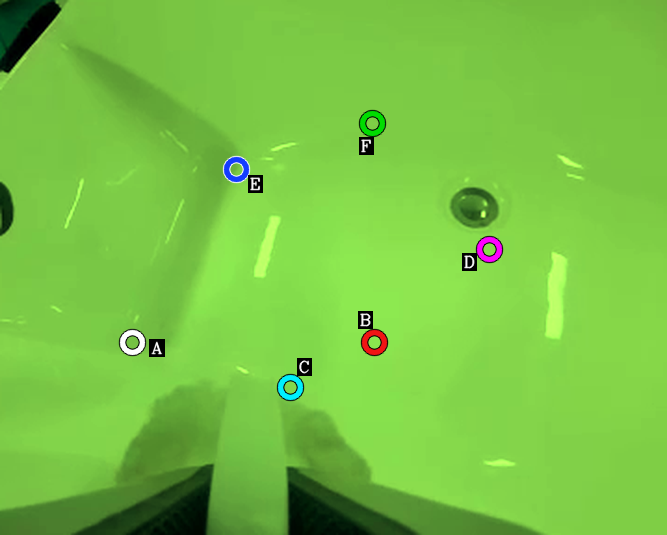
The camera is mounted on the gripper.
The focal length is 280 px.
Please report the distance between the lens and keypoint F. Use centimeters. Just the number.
46.4
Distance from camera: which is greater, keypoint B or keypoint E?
keypoint E
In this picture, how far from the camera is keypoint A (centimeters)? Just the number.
40.4
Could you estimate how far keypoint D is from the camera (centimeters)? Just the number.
37.2
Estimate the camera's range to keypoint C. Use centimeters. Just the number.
34.8
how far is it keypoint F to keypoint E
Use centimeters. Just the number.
27.4
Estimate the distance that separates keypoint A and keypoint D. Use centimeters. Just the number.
58.0
